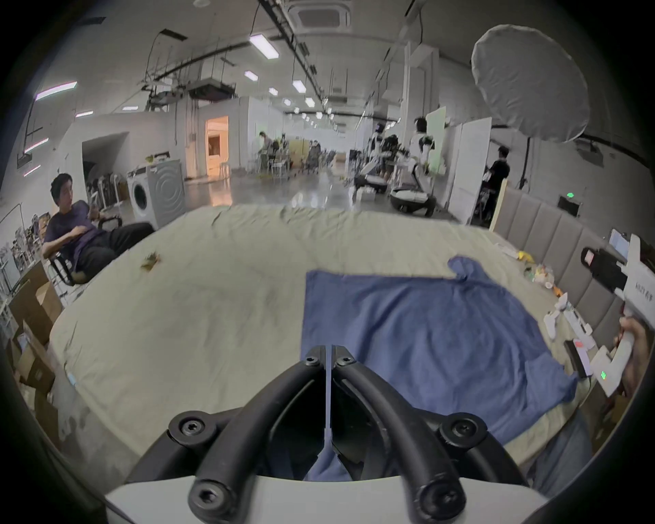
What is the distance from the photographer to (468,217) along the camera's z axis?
93.56 inches

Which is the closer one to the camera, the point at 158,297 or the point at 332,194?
the point at 158,297

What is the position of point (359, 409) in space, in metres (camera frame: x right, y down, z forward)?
(0.013, 0.061, 0.066)

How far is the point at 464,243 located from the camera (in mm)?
769

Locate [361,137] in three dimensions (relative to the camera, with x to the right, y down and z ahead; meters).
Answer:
(1.169, -4.368, 5.802)

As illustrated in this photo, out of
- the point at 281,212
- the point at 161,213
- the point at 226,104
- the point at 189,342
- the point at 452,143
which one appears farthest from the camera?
the point at 226,104

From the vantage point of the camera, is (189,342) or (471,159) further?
(471,159)

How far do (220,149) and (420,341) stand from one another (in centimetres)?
762.3

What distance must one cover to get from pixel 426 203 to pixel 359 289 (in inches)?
107.62

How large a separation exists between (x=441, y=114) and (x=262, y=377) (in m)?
4.51

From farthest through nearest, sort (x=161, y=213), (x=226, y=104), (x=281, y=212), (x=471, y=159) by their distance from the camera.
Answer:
1. (x=226, y=104)
2. (x=471, y=159)
3. (x=161, y=213)
4. (x=281, y=212)

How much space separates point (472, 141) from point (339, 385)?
11.716ft

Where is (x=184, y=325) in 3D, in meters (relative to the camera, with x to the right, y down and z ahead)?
(-0.289, 0.126, 0.311)

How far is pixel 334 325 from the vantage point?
1.172 ft

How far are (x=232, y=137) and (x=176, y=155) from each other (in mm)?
2141

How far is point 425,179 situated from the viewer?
257.1 centimetres

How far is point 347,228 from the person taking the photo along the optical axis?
0.79 m

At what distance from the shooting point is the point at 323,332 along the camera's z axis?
0.34 meters

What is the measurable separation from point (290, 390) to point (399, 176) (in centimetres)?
453.3

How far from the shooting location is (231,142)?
526.4cm

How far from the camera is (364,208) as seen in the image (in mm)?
2888

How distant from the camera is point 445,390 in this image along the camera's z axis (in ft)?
0.77

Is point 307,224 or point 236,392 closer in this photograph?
point 236,392
